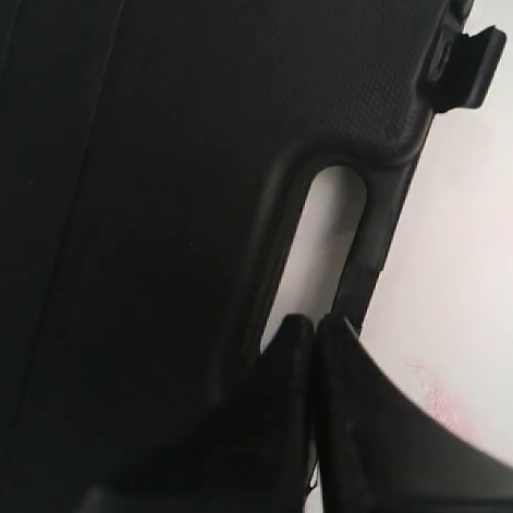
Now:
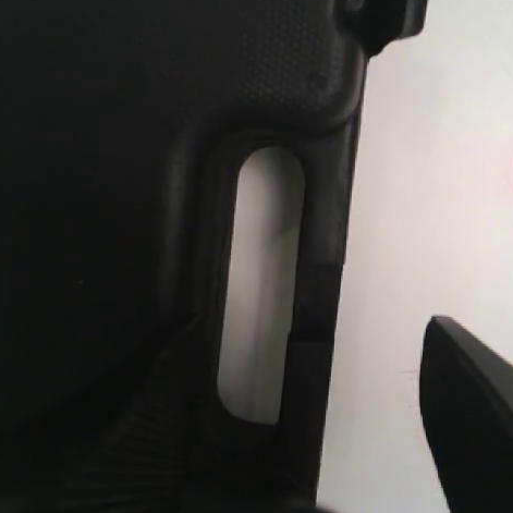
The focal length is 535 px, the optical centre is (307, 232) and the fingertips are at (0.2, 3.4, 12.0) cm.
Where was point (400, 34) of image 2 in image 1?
[463, 105]
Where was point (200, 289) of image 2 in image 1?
[270, 266]
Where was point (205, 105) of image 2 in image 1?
[306, 131]
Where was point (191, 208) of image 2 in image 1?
[277, 204]
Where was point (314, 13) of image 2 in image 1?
[402, 80]
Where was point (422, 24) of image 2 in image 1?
[481, 102]
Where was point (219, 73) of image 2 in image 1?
[322, 110]
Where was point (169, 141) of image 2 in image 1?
[273, 152]
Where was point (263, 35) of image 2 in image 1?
[360, 89]
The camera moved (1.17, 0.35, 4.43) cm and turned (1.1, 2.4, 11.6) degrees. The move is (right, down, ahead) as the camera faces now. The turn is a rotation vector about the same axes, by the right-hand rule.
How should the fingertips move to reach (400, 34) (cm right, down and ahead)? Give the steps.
Match in image 1: (463, 105)
Lens distortion: small
Corrected for the turn = (463, 105) rotated by (-1.1, -2.4, -11.6) degrees = (411, 91)
Parallax in y = 91 - 34 = 57 px
Pixels from centre = 91 - 232 = -141 px
Depth = (focal length * move down - pixels from centre * move ahead) / parallax = (535 * 0.35 - (-141) * 4.43) / 57 = (187.25 - (-624.63)) / 57 = 811.88 / 57 = 14.2 cm
Right of the camera = (x - centre x) * depth / focal length = (400 - 307) * 14.2 / 535 = 2.5 cm
Down from the camera = (y - centre y) * depth / focal length = (34 - 232) * 14.2 / 535 = -5.3 cm
From the fingertips = (right, down, depth) - fingertips = (2.5, -5.3, 14.2) - (0.2, 3.4, 12.0) = (2.3, -8.7, 2.2) cm
Between the fingers? no
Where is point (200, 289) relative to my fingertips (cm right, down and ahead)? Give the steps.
Match in image 1: (270, 266)
Lens distortion: small
Corrected for the turn = (270, 266) rotated by (-1.1, -2.4, -11.6) degrees = (256, 285)
Parallax in x = 256 - 200 = 56 px
Pixels from centre = 256 - 307 = -51 px
Depth = (focal length * move right - pixels from centre * move ahead) / parallax = (535 * 1.17 - (-51) * 4.43) / 56 = (625.95 - (-225.93)) / 56 = 851.88 / 56 = 15.2 cm
Right of the camera = (x - centre x) * depth / focal length = (200 - 307) * 15.2 / 535 = -3.0 cm
Down from the camera = (y - centre y) * depth / focal length = (289 - 232) * 15.2 / 535 = 1.6 cm
From the fingertips = (right, down, depth) - fingertips = (-3.0, 1.6, 15.2) - (0.2, 3.4, 12.0) = (-3.2, -1.8, 3.2) cm
Between the fingers? no
